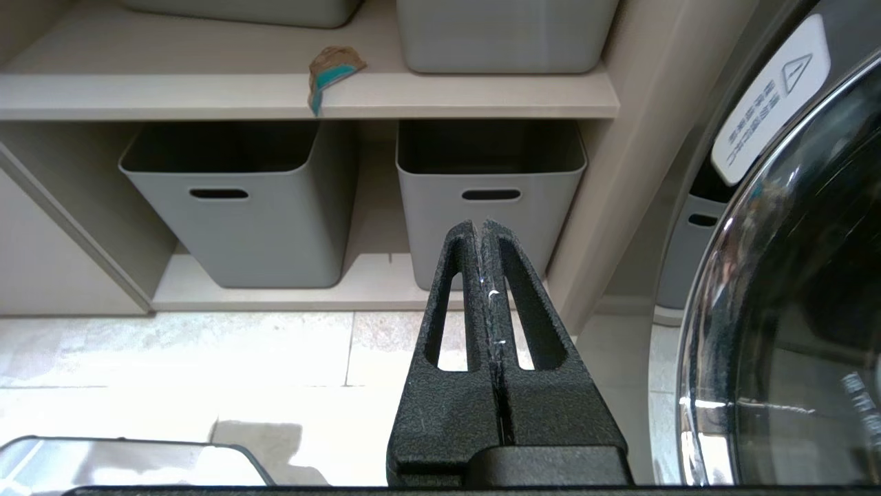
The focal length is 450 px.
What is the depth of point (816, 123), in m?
0.235
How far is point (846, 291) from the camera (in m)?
0.242
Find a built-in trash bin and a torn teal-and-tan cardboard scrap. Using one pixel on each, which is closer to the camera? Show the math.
Built-in trash bin: pixel (515, 153), depth: about 86.2 cm
Torn teal-and-tan cardboard scrap: pixel (338, 63), depth: about 50.6 cm
Compare the depths: 50.6 < 86.2
Answer: torn teal-and-tan cardboard scrap
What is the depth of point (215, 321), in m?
0.827
